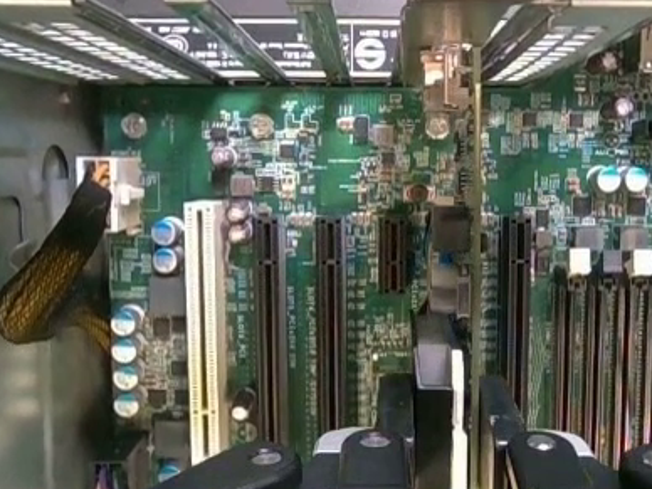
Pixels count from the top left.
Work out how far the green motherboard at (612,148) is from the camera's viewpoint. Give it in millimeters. 213
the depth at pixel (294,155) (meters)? 0.222
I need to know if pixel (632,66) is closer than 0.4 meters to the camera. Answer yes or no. Yes
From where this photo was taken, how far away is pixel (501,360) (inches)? 8.7
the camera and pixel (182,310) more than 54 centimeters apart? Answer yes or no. No
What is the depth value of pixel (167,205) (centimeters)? 22.6
